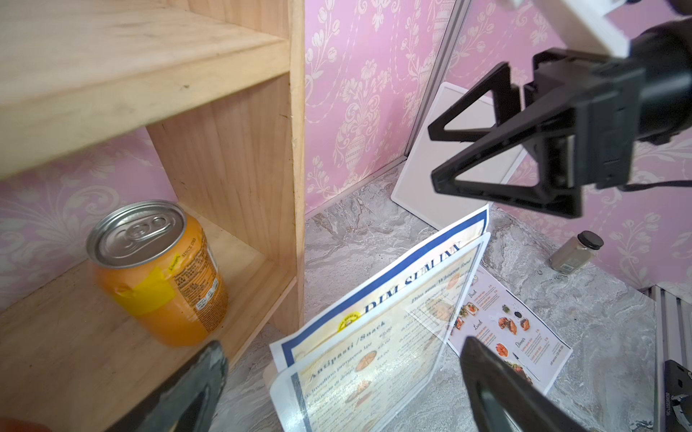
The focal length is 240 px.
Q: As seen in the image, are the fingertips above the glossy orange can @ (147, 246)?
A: no
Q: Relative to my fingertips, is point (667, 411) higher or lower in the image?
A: lower
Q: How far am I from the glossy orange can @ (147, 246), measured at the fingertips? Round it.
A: about 14 cm
